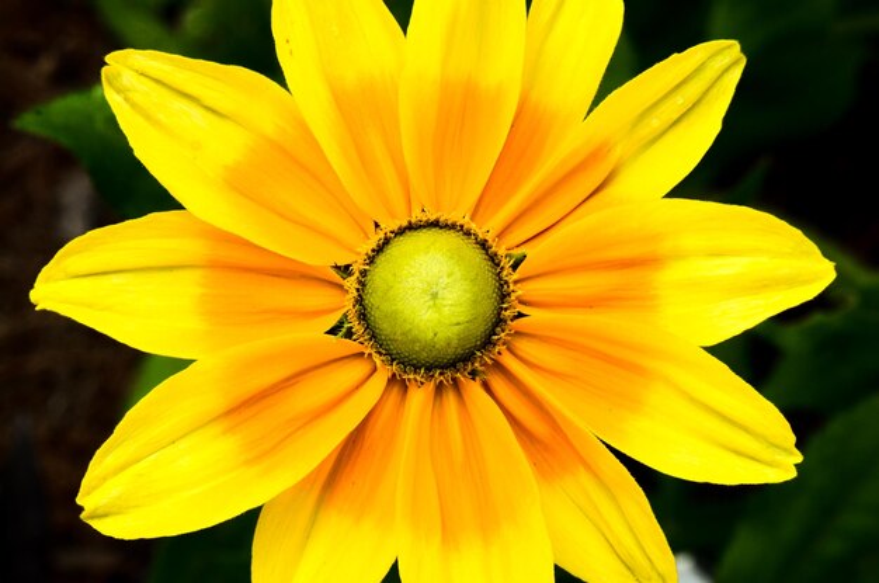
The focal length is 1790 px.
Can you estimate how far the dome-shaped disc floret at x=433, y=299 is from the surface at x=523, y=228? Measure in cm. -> 1.6
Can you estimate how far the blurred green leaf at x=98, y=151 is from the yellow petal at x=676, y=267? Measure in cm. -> 8.7
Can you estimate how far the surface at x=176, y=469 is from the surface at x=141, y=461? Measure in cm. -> 0.4
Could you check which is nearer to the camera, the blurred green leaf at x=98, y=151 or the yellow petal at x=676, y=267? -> yellow petal
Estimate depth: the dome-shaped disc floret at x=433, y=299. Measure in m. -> 0.208
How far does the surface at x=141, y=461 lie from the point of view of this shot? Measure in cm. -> 20.2
